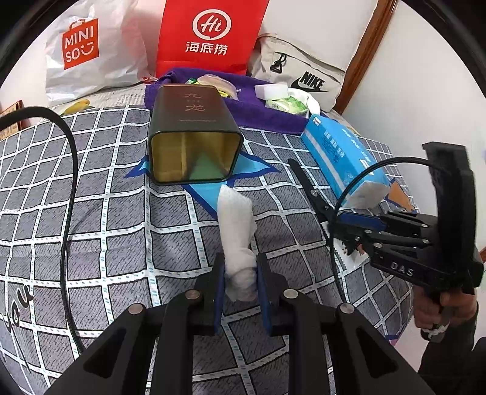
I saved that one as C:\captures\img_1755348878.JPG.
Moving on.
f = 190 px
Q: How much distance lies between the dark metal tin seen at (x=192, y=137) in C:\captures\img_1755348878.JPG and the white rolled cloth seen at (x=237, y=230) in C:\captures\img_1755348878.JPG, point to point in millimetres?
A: Around 81 mm
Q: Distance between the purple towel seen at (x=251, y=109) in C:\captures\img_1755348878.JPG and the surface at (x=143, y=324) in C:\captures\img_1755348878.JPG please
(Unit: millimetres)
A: Around 276 mm
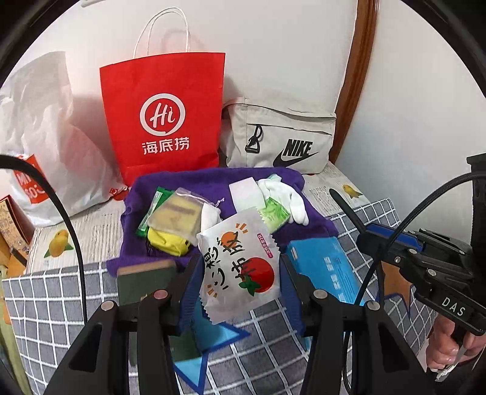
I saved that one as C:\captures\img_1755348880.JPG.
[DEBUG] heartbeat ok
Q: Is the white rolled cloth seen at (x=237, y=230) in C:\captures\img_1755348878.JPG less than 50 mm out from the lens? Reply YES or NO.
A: NO
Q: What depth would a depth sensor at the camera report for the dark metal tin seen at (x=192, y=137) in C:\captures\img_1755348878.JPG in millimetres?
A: Around 136 mm
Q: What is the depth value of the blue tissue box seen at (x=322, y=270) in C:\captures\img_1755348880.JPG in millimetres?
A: Around 226 mm
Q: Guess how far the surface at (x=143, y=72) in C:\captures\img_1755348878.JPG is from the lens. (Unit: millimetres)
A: Around 296 mm
